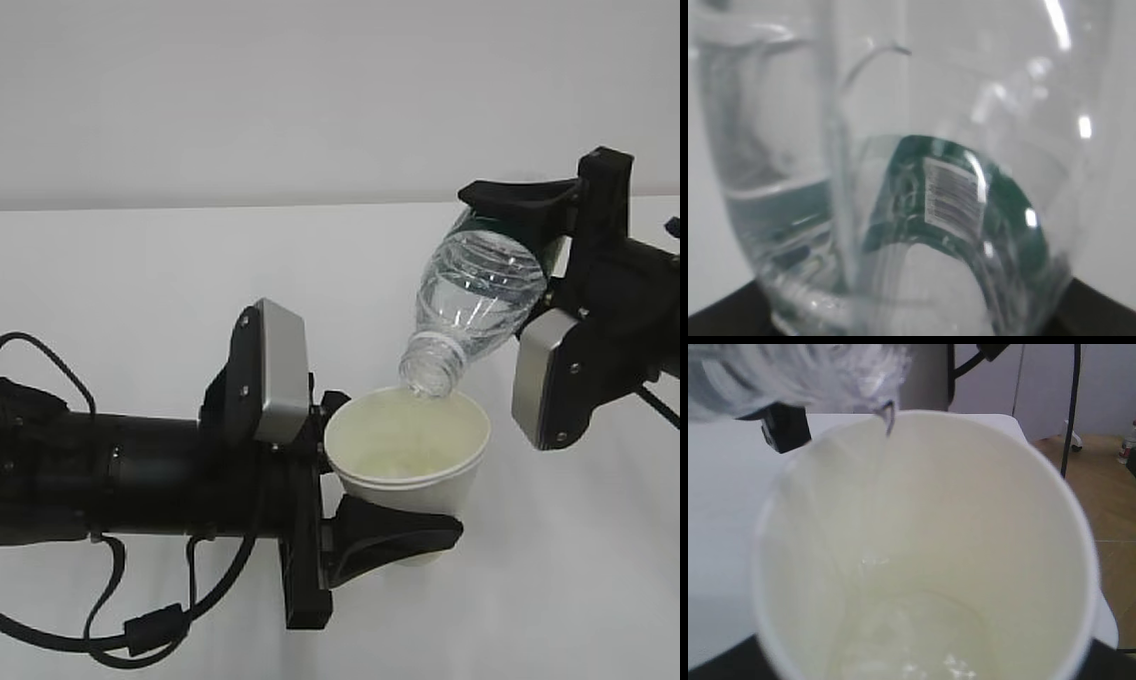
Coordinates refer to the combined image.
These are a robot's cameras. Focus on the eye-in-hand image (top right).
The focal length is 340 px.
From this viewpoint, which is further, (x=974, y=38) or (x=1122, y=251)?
(x=974, y=38)

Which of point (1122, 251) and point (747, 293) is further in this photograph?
point (1122, 251)

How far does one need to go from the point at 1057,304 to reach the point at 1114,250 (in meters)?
0.255

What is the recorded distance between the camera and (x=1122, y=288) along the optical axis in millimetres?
273

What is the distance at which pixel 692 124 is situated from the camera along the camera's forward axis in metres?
0.279

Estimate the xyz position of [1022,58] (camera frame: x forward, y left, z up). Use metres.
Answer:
(0.335, -0.105, 0.094)

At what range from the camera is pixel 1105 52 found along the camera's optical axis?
322 millimetres

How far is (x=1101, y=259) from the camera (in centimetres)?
28.2

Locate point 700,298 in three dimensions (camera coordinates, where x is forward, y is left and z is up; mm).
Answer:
(288, 178, -120)

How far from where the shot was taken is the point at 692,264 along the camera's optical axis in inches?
10.92

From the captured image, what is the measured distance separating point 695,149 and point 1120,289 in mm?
358

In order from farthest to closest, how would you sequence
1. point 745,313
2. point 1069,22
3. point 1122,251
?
point 1069,22 → point 1122,251 → point 745,313

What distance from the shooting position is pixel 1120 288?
273 millimetres

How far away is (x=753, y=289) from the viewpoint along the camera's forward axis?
75mm

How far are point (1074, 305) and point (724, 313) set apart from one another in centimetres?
6.7

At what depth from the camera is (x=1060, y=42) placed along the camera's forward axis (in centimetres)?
33.3

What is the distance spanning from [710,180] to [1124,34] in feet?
1.294

